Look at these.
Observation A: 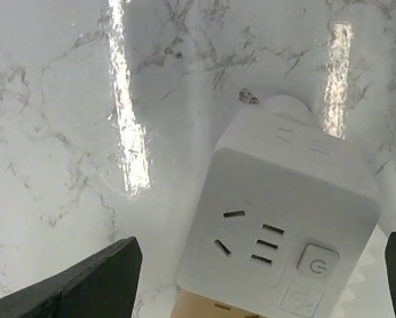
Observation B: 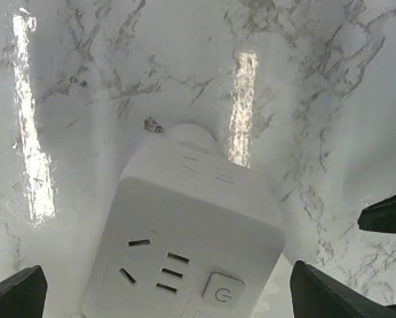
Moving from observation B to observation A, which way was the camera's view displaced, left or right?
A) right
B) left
B)
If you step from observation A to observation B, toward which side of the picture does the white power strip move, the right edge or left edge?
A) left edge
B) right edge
A)
